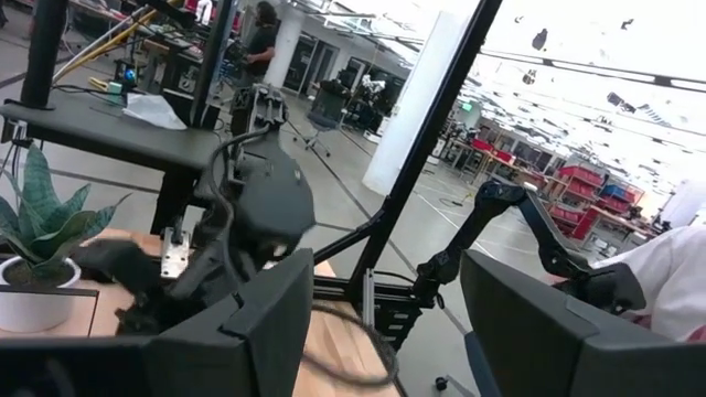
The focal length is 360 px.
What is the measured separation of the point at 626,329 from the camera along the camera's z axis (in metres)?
0.061

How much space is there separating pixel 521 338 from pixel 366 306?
81.1 centimetres

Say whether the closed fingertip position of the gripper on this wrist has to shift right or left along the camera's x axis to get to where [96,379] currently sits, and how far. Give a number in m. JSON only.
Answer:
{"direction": "left", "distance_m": 0.037}

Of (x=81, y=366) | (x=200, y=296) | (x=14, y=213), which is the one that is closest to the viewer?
(x=81, y=366)

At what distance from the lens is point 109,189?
2388mm

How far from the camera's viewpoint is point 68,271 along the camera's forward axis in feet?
1.772

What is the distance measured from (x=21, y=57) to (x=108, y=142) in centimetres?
431.6

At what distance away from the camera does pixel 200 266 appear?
0.299 m

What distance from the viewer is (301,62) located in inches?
212.75

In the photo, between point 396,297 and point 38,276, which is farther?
point 396,297

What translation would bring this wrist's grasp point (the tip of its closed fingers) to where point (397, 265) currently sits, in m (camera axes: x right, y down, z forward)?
(0.353, 0.539, 3.041)

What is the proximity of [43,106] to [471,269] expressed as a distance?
3.603 ft

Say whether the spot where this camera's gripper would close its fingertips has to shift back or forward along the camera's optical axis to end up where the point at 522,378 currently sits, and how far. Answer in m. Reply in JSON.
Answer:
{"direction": "back", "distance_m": 0.035}

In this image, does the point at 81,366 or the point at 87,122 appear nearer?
the point at 81,366

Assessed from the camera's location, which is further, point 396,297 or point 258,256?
point 396,297

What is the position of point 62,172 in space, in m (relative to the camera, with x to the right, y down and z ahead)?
(-1.934, -0.192, 2.326)

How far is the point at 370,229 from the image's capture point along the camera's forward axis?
2.730 ft

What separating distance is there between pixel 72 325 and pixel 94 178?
7.678ft

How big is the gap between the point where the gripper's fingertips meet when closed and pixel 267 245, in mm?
203

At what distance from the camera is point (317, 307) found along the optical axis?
2.713 ft

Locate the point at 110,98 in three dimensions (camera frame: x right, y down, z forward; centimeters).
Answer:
(-73.2, -30.7, 105.5)

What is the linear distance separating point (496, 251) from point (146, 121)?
386.4 cm

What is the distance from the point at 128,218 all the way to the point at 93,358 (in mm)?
2553

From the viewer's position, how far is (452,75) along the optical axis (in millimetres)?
710

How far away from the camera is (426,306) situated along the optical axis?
40.74 inches

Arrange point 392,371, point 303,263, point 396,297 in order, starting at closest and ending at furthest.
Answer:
point 303,263
point 392,371
point 396,297

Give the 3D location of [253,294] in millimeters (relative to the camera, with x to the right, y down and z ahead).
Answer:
(-21, 19, 74)
